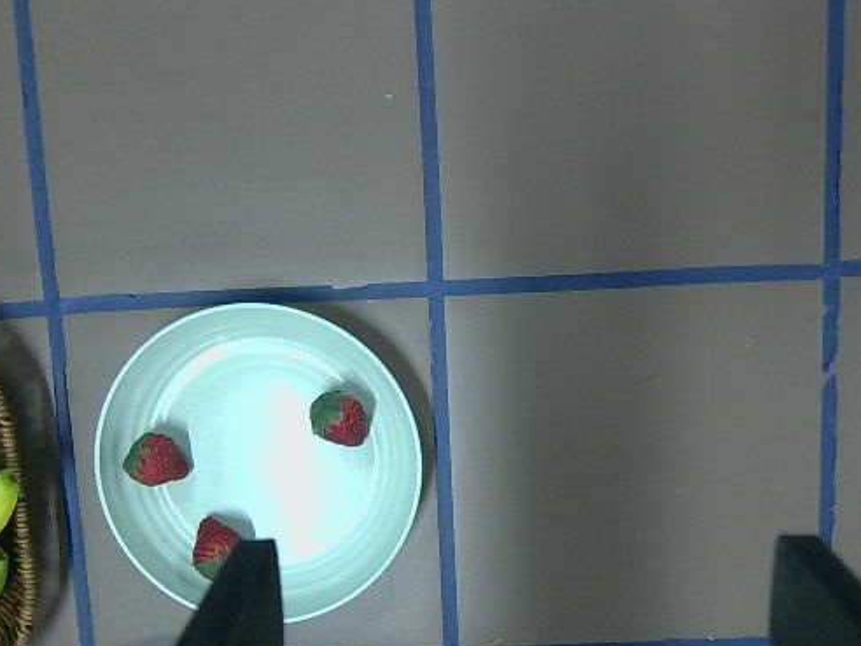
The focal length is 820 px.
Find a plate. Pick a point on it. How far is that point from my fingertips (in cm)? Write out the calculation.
Where the fingertips would meet: at (524, 555), depth ~ 15.9 cm
Plate: at (270, 464), depth ~ 51.4 cm
Ahead = object depth - fingertip depth = 51.4 - 15.9 = 35.5 cm
Right of the fingertips ~ -13.4 cm
Down from the fingertips ~ 2.9 cm
Total distance = sqrt(ahead**2 + right**2 + down**2) = sqrt(35.5**2 + (-13.4)**2 + 2.9**2) = 38.1 cm
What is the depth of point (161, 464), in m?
0.495
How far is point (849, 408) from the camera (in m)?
0.505
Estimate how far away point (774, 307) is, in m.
0.497
